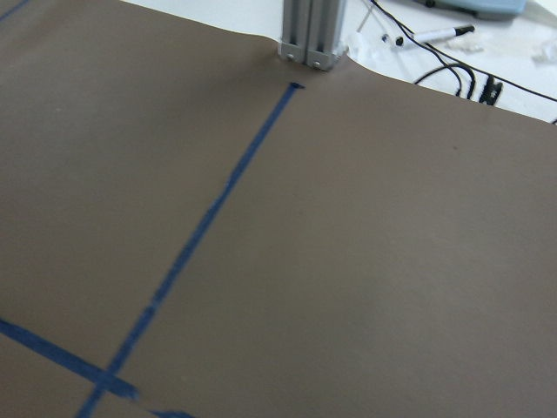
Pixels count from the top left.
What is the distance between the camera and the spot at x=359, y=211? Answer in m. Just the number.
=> 0.367
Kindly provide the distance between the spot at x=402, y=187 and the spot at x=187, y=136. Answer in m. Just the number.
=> 0.220
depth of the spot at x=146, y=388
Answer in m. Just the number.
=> 0.283
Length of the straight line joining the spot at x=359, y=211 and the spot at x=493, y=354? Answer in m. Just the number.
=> 0.153
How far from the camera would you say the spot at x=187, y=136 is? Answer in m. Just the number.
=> 0.413
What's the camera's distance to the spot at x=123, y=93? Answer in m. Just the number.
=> 0.445
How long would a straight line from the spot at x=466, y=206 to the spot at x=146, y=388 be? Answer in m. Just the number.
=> 0.308
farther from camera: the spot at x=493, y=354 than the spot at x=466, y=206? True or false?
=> false
